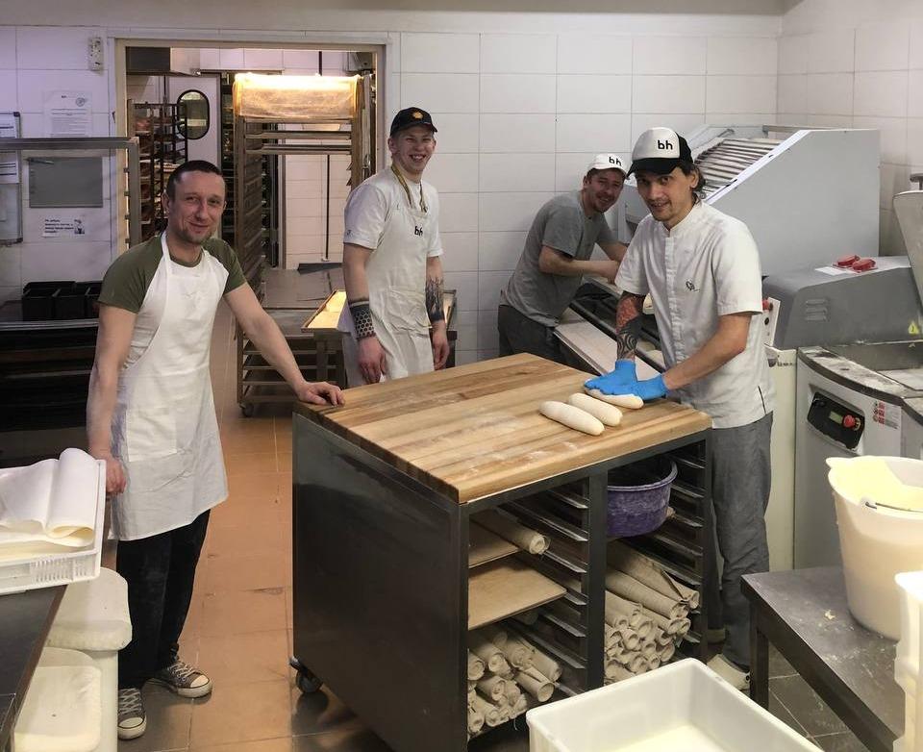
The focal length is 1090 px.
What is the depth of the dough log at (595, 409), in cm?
276.4
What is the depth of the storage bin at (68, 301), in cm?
501.6
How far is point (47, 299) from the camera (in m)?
4.977
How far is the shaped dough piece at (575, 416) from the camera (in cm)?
272.1
